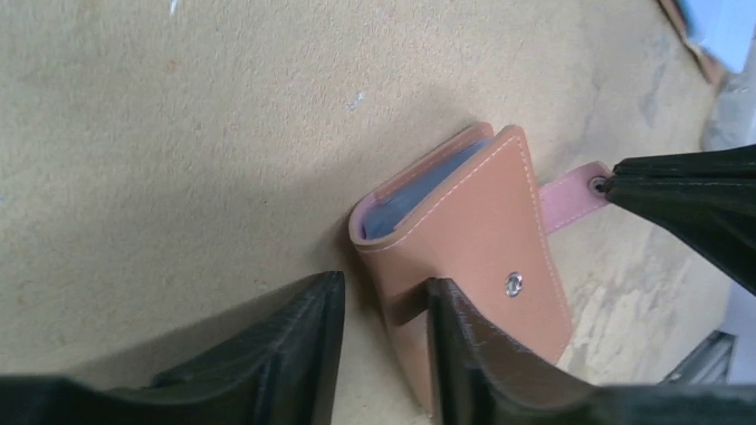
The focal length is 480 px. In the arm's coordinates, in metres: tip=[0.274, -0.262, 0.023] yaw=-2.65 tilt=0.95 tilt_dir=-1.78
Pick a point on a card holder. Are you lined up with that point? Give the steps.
Card holder: at (469, 237)
Spot straight below the gripper: (383, 285)
Error right in the picture ≈ 0.028 m
Error up in the picture ≈ 0.014 m
Picture right, in the arm's axes = (cos(yaw), sin(yaw)) = (cos(-2.65), sin(-2.65)) = (-0.882, -0.472)
Picture up, in the arm's axes = (-sin(yaw), cos(yaw)) = (0.472, -0.882)
Move = error right * picture right + error up * picture up = 0.028 * (-0.882, -0.472) + 0.014 * (0.472, -0.882) = (-0.018, -0.026) m
New position = tip + move = (0.274, -0.262) + (-0.018, -0.026) = (0.256, -0.288) m
Distance to move = sqrt((-0.018)^2 + (-0.026)^2) = 0.032 m
Lined up (within 0.02 m)? 0.032 >= 0.02, so no
